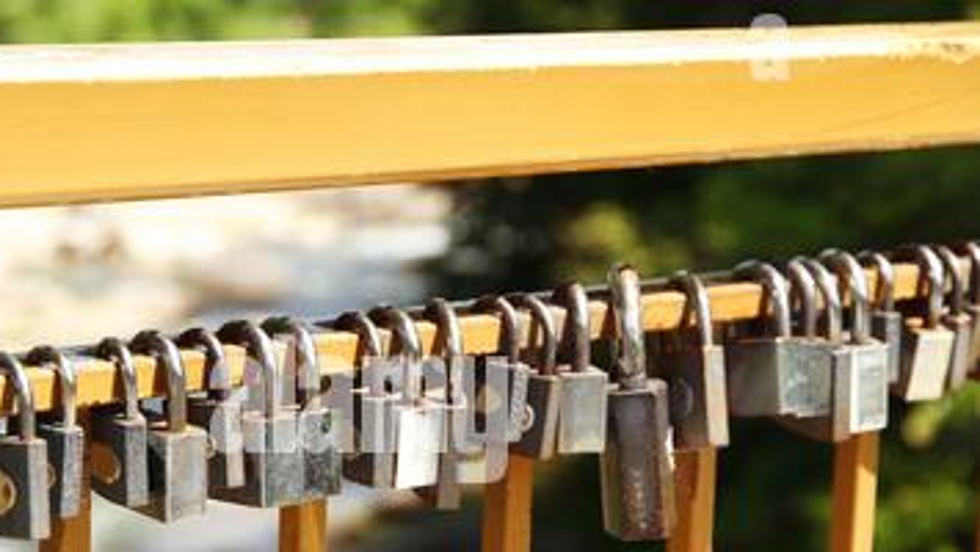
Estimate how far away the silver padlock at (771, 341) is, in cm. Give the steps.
Edges: (761, 261), (767, 417)
Actual size ≈ 5.9 cm
Size in the image = √((767 − 761)² + (417 − 261)²) = 156 px
Focal length ≈ 3670 px
Distance = focal length × actual size / size in the image = 3670 × 5.9 / 156 = 138.8 cm
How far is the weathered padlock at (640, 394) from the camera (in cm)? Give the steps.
Edges: (633, 269), (631, 542)
Actual size ≈ 10.0 cm
Size in the image = √((633 − 631)² + (542 − 269)²) = 273 px
Distance = focal length × actual size / size in the image = 3670 × 10.0 / 273 = 134.4 cm
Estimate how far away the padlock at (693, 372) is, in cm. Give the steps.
Edges: (689, 274), (699, 449)
Actual size ≈ 6.6 cm
Size in the image = √((699 − 689)² + (449 − 274)²) = 175 px
Distance = focal length × actual size / size in the image = 3670 × 6.6 / 175 = 138.4 cm
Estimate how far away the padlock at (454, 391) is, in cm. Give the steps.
Edges: (450, 303), (446, 510)
Actual size ≈ 7.3 cm
Size in the image = √((450 − 446)² + (510 − 303)²) = 207 px
Distance = focal length × actual size / size in the image = 3670 × 7.3 / 207 = 129.4 cm
